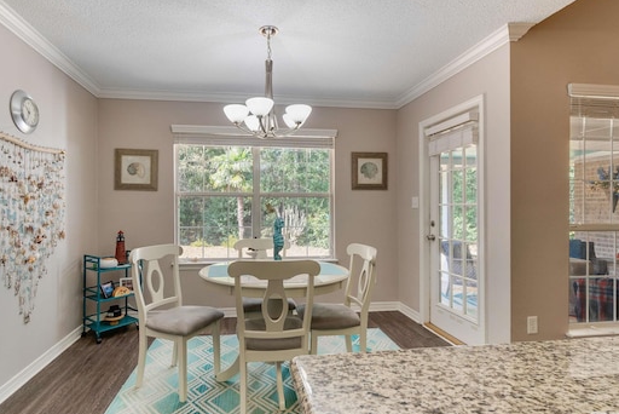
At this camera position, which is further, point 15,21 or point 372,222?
point 372,222

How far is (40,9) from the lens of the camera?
6.92ft

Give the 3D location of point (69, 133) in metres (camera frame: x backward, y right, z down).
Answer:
(-2.97, -2.13, -0.65)

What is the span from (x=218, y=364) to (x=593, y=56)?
3.50 meters

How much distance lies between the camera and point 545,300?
2648mm

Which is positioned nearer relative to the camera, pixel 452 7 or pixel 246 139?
pixel 452 7

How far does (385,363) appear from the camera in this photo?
0.74m

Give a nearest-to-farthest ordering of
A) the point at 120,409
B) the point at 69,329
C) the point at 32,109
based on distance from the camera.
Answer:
1. the point at 120,409
2. the point at 32,109
3. the point at 69,329

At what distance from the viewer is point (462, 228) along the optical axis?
3229 millimetres

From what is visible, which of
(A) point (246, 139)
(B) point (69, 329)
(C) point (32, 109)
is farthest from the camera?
(A) point (246, 139)

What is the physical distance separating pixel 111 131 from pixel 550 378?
398 centimetres

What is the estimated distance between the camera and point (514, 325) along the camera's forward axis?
2.59 m

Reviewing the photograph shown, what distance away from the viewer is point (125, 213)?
11.7 ft

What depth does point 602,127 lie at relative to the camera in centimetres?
286

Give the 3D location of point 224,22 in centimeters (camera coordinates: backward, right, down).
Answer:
(-234, -58, -124)

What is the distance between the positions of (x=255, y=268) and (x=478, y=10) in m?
2.13

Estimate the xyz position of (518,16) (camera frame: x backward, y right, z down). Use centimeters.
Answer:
(-243, 136, -125)

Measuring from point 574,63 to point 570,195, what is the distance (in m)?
0.96

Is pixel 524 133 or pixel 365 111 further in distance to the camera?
pixel 365 111

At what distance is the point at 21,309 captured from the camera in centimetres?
228

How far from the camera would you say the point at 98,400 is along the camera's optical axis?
2.13m

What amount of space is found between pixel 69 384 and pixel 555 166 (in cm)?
372

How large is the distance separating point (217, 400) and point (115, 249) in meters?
2.14
